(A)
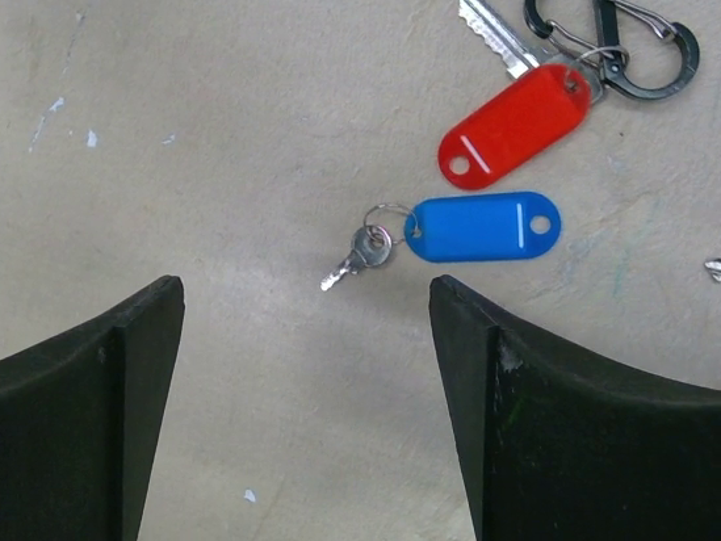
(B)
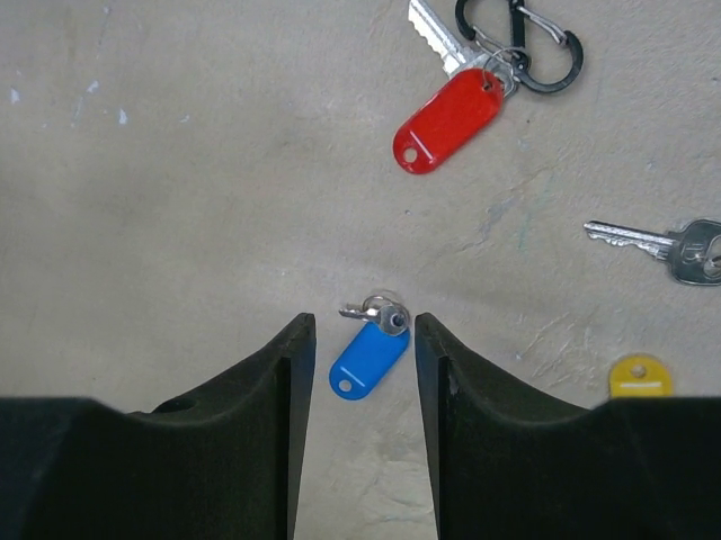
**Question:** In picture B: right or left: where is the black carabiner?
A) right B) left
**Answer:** A) right

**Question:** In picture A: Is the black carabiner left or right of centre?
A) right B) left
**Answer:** A) right

